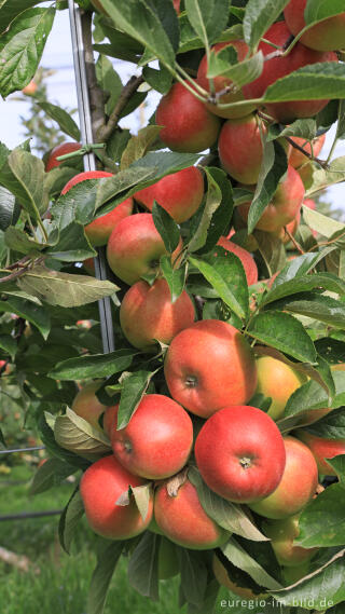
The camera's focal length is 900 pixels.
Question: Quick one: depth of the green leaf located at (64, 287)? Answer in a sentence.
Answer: The green leaf located at (64, 287) sits about 750 mm away.

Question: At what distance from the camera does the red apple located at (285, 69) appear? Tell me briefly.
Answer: Maybe 731 mm.

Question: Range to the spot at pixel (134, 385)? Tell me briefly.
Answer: 732 mm, roughly.

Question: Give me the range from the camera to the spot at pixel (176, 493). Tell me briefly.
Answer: Depth: 734 mm.

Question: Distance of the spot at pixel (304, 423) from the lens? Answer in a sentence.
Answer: It's 781 mm away.

